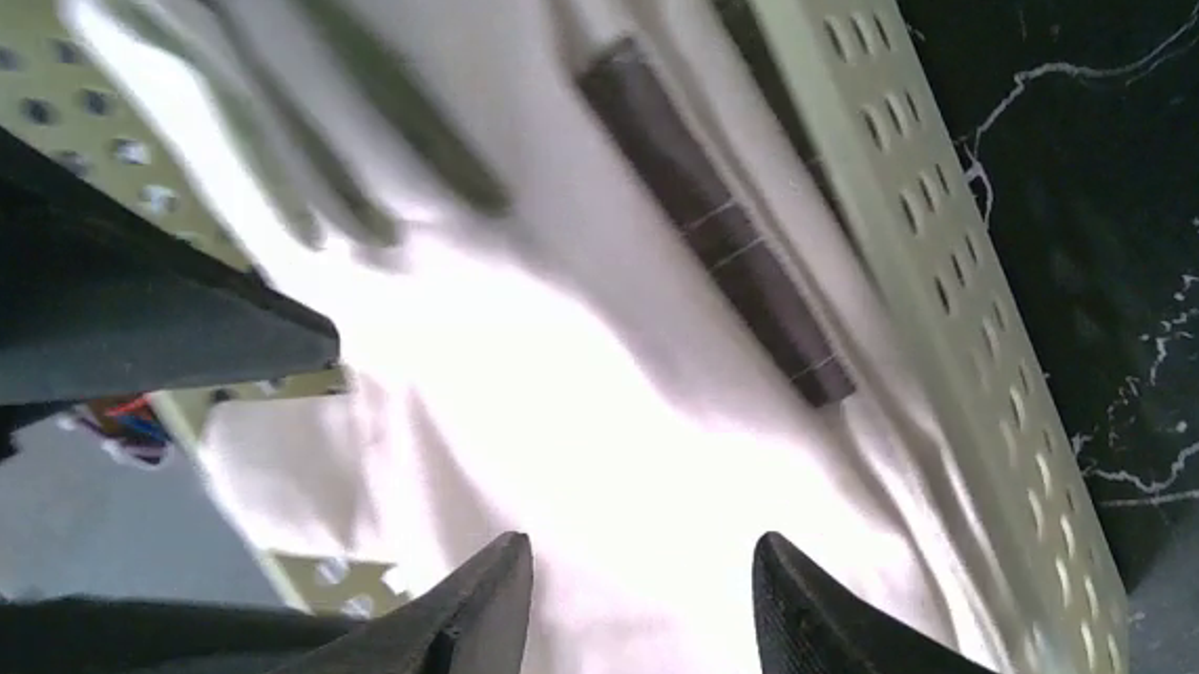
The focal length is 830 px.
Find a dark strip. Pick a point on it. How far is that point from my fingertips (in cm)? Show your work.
Where the fingertips would meet: pixel (642, 550), depth: about 14.9 cm
Dark strip: pixel (708, 234), depth: about 14.4 cm
Ahead = object depth - fingertip depth = 14.4 - 14.9 = -0.5 cm
Right of the fingertips: about 1.2 cm
Down from the fingertips: about -5.6 cm
Straight-line distance = sqrt(ahead^2 + right^2 + down^2) = sqrt((-0.5)^2 + 1.2^2 + (-5.6)^2) = 5.7 cm
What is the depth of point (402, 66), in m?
0.148
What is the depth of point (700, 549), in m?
0.186
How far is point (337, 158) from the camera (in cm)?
16.8
